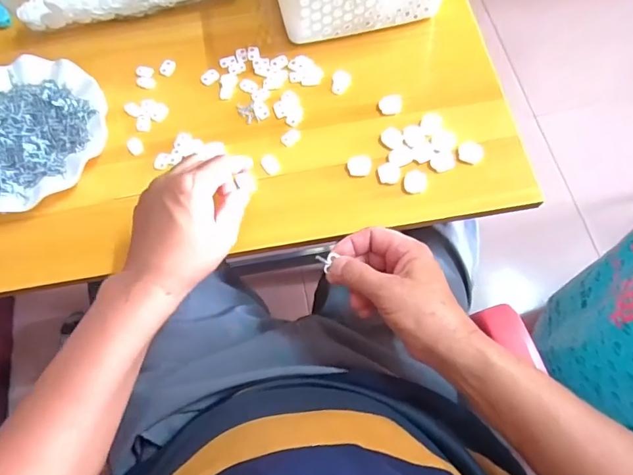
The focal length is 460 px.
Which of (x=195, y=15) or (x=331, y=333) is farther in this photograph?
(x=195, y=15)

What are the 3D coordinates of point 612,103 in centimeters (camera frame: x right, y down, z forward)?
(62.7, -28.3, 96.5)

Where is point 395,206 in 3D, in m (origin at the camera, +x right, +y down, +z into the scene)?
(0.077, -0.030, 0.449)

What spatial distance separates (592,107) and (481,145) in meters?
0.72

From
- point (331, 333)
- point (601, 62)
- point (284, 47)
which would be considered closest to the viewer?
point (331, 333)

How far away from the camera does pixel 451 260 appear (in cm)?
48.8

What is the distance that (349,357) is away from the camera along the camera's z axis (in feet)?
1.42

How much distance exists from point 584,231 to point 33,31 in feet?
3.36

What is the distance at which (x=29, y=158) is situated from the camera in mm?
461

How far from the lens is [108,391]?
318mm

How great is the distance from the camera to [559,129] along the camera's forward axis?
1025 mm

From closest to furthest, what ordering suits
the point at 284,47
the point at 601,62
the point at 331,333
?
the point at 331,333, the point at 284,47, the point at 601,62

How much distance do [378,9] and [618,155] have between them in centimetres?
71.3

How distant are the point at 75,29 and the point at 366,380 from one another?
520 millimetres

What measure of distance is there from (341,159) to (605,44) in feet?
3.18

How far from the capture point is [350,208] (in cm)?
45.7

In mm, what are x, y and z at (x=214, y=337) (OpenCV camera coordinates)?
(-102, 100, 460)

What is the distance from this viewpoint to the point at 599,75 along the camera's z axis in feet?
3.29

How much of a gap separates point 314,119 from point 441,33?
0.602 ft

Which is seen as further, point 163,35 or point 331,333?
point 163,35

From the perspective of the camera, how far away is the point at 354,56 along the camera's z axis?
514 mm

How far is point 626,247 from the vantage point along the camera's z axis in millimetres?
463

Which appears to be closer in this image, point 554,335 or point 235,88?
point 235,88
